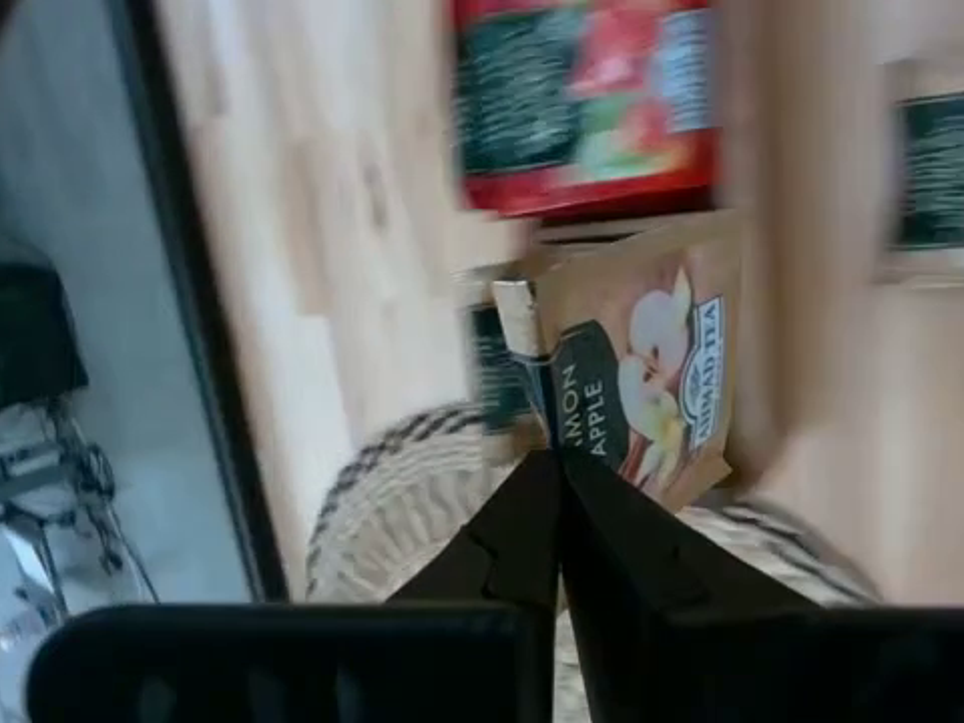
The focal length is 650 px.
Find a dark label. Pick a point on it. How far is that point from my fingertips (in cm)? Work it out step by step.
Where the fingertips would meet: pixel (561, 481), depth ≈ 11.0 cm
Dark label: pixel (954, 169), depth ≈ 18.4 cm
Ahead = object depth - fingertip depth = 18.4 - 11.0 = 7.4 cm
Right of the fingertips ≈ 11.9 cm
Down from the fingertips ≈ -7.5 cm
Straight-line distance = sqrt(ahead^2 + right^2 + down^2) = sqrt(7.4^2 + 11.9^2 + (-7.5)^2) = 15.9 cm
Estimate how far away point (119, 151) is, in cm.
192.1
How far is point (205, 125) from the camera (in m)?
0.373
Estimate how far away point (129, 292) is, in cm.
210.2
